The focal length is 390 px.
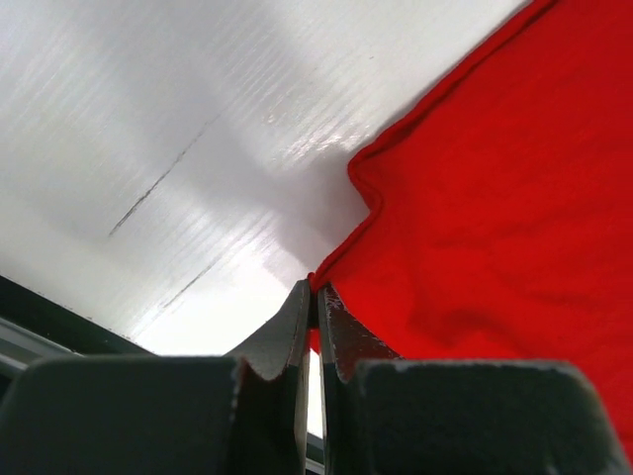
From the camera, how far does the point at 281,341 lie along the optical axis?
8.6 cm

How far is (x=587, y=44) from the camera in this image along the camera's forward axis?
16.3 cm

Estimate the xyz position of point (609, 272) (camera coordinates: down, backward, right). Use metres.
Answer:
(0.017, -0.226, 0.171)

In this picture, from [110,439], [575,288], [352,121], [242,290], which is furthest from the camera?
[575,288]

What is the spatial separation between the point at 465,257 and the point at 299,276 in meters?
0.087

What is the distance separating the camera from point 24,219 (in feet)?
0.492

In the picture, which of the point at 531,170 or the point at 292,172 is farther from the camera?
the point at 531,170

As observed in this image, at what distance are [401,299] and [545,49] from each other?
129 mm

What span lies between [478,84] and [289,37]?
0.082 m

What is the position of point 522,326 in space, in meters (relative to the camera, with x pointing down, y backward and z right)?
(0.049, -0.230, 0.122)

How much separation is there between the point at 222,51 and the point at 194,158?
0.041m

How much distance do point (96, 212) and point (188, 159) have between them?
4.3cm

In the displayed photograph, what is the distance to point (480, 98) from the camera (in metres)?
0.166

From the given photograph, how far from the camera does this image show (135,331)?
18.7 centimetres

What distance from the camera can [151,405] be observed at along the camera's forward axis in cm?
3.1

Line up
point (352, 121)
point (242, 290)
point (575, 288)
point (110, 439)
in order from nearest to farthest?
point (110, 439)
point (352, 121)
point (242, 290)
point (575, 288)

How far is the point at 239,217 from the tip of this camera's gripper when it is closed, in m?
0.048

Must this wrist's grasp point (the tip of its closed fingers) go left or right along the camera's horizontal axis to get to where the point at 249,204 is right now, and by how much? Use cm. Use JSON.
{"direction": "left", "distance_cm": 2.8}

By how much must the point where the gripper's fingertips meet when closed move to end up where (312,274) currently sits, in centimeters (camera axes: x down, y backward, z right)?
(-0.2, -3.6, -0.2)

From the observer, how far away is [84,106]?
136mm

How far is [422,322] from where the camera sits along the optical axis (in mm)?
212

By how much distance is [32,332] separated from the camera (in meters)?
0.175

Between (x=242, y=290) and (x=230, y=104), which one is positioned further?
(x=242, y=290)

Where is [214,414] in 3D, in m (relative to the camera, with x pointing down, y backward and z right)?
(0.014, -0.031, -0.008)

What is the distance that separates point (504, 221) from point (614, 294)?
0.327 feet

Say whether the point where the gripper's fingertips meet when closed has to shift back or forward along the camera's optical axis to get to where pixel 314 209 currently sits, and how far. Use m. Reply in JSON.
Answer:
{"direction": "forward", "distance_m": 0.025}

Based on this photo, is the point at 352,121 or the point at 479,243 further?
the point at 479,243
